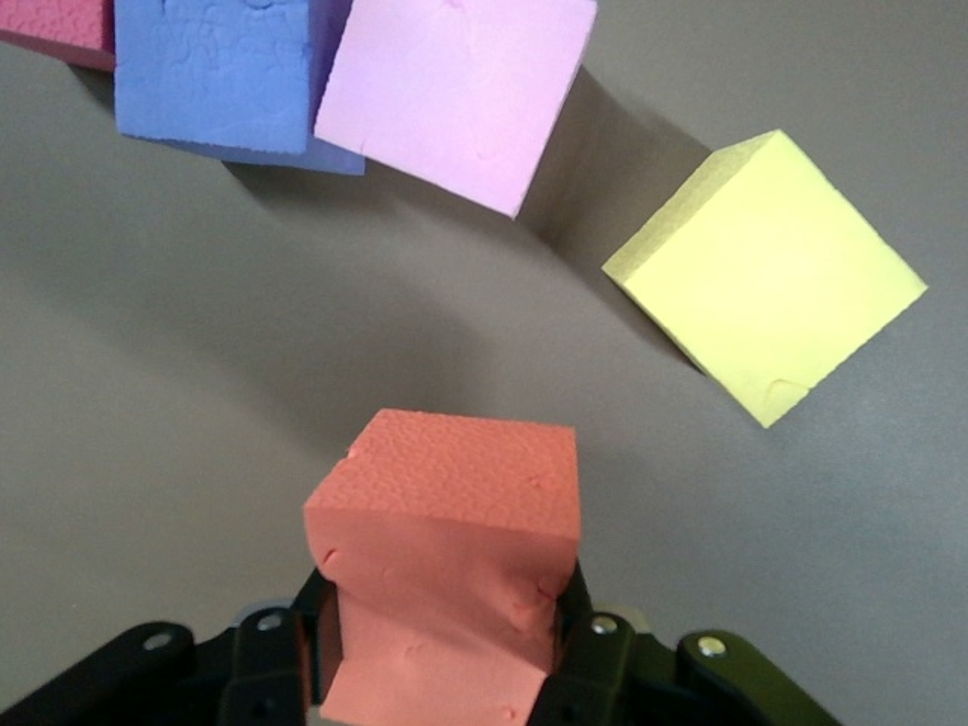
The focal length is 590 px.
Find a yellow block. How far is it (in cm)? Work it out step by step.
Location: (767, 279)
Edges: (686, 351), (843, 198)
Size in the image = sqrt((843 - 686)**2 + (351 - 198)**2) = 219 px
Actual size ~ 5.9 cm
Distance = focal length * actual size / size in the image = 590 * 5.9 / 219 = 15.9 cm
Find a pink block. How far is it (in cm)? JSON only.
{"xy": [448, 89], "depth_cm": 16.3}
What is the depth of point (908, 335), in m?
0.23
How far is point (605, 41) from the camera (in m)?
0.21
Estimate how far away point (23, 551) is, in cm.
28.2
